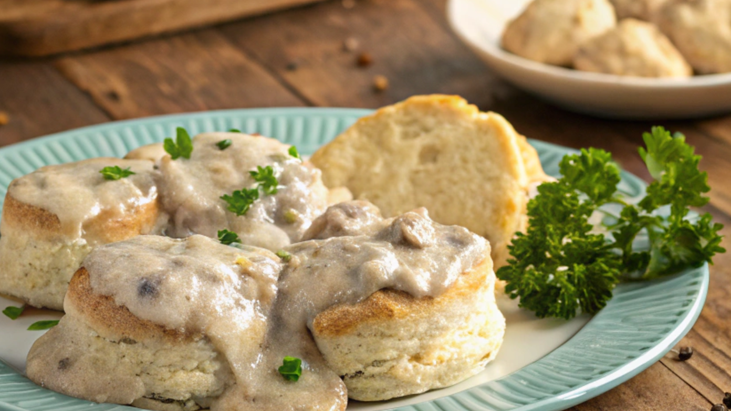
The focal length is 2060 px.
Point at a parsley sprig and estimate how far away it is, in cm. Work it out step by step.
Position in the image: (606, 248)
Opposite edges: (507, 286), (707, 177)
Apparent span = √((707 - 507)² + (286 - 177)²) = 228 px
Real span ≈ 8.0 cm
Depth = focal length × real span / apparent span = 2060 × 8.0 / 228 = 72.3 cm
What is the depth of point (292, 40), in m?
1.021
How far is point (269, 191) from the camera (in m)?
0.728
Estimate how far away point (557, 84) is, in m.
0.886
